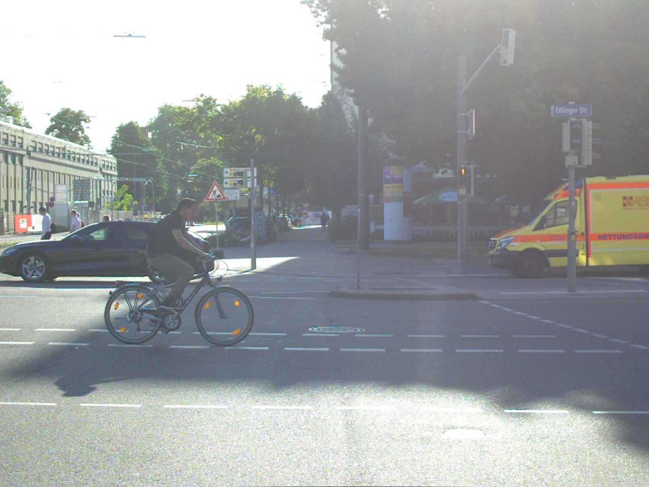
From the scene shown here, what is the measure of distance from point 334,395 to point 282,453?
317 centimetres

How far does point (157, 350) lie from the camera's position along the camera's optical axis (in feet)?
53.2

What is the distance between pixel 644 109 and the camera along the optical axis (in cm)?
4245

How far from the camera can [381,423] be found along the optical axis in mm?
10658

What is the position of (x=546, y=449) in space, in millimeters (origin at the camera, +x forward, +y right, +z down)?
(9718, 1556, 1432)

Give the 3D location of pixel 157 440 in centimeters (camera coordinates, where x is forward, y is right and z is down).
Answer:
(971, -117, 136)

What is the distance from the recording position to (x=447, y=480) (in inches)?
335

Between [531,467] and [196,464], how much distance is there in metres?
2.14

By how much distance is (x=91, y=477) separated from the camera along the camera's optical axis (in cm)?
839

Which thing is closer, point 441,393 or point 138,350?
point 441,393

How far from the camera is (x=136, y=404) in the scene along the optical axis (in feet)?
38.3

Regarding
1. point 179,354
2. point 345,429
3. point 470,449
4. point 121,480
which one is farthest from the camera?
point 179,354

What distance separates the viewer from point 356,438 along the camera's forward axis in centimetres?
995

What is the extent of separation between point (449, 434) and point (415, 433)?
25 centimetres

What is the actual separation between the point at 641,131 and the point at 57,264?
20609 millimetres

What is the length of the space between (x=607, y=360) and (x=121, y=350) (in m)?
5.64

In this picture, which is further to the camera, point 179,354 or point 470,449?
point 179,354

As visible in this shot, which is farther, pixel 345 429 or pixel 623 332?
pixel 623 332

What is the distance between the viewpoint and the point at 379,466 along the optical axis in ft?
29.1

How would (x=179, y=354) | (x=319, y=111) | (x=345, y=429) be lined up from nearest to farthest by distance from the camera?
(x=345, y=429)
(x=179, y=354)
(x=319, y=111)

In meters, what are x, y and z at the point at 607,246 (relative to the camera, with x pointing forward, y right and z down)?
(37.12, 7.58, 0.09)

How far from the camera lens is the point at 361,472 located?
28.3ft

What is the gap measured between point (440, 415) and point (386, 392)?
1345 millimetres
